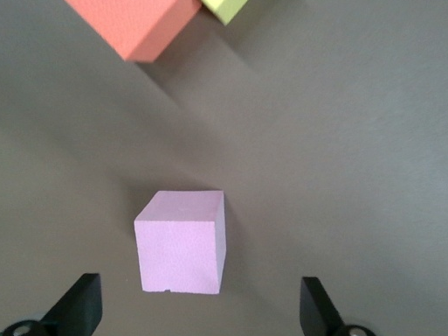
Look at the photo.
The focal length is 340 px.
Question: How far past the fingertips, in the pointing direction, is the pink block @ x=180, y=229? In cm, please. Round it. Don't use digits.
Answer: Seven centimetres

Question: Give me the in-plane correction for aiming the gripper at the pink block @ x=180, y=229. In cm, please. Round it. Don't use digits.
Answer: Left two centimetres / up one centimetre

